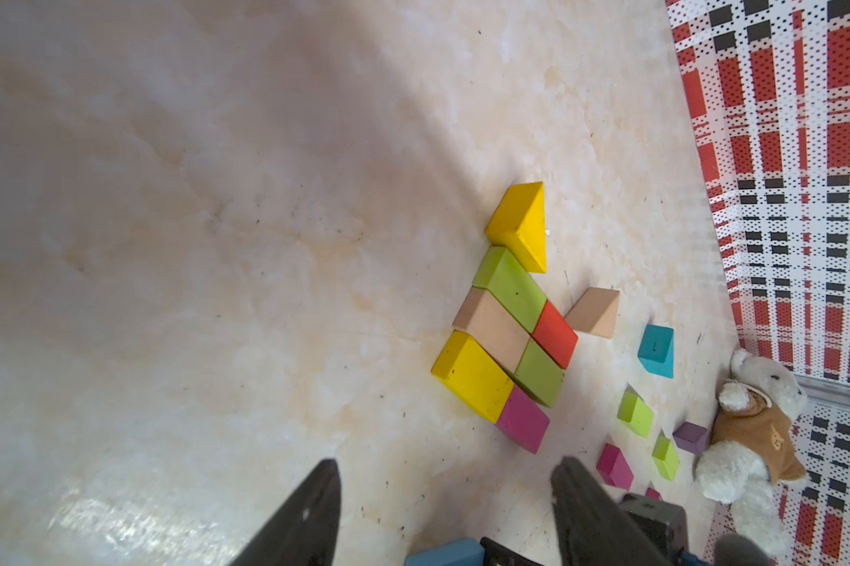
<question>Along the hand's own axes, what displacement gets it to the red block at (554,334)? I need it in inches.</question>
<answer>3.3 right / 3.2 down / 6.8 forward</answer>
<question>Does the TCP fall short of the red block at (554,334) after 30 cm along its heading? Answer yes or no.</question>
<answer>no</answer>
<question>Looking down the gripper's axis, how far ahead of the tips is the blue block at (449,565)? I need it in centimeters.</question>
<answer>6.5</answer>
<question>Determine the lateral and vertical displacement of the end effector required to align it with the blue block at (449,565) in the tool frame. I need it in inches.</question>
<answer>0.1 right / 6.7 down</answer>
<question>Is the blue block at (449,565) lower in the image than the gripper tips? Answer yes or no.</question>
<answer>yes</answer>
